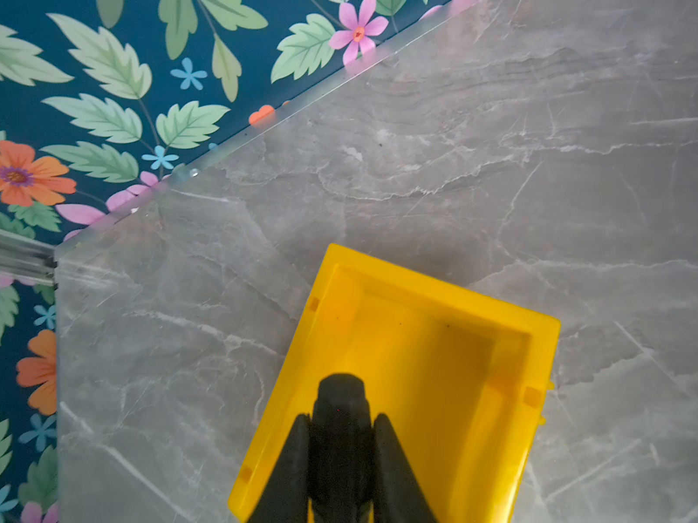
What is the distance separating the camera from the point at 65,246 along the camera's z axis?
14.63 inches

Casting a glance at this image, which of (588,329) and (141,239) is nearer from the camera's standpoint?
(588,329)

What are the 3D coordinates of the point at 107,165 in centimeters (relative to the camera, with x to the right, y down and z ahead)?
(-26.3, -9.8, 31.7)

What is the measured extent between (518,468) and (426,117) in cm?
25.7

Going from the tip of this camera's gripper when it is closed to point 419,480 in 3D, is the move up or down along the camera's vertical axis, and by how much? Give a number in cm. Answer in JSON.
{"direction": "down", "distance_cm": 8.5}

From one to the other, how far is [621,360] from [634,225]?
8.8cm

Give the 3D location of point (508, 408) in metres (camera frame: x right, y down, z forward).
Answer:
(0.075, 0.065, 0.138)

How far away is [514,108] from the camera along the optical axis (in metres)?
0.254

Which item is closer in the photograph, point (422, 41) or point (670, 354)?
point (670, 354)

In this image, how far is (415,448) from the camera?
20.1cm

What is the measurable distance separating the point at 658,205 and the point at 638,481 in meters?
0.166

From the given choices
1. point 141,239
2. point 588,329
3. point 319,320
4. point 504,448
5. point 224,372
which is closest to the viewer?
point 504,448

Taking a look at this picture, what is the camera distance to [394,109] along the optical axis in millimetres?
288

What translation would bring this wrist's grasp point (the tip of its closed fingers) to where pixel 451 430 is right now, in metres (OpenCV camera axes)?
(0.071, 0.055, 0.104)

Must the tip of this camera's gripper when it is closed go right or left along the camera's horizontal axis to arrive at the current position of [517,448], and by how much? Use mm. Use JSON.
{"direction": "right", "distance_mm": 74}

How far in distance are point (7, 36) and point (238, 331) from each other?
268 mm

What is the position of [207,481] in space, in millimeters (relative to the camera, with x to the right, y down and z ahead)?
(-116, 169, 238)

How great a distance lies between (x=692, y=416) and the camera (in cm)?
17.1

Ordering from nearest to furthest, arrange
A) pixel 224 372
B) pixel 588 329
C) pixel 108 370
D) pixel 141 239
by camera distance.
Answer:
pixel 588 329
pixel 224 372
pixel 108 370
pixel 141 239

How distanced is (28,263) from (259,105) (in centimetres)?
34.4

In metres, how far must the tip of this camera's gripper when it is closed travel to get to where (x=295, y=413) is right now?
0.092

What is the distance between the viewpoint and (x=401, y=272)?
0.161 meters

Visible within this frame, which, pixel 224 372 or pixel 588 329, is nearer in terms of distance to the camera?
pixel 588 329

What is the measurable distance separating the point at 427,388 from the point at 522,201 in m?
0.153

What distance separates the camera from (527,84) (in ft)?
0.843

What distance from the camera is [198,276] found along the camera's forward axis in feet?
0.971

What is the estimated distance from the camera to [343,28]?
0.291m
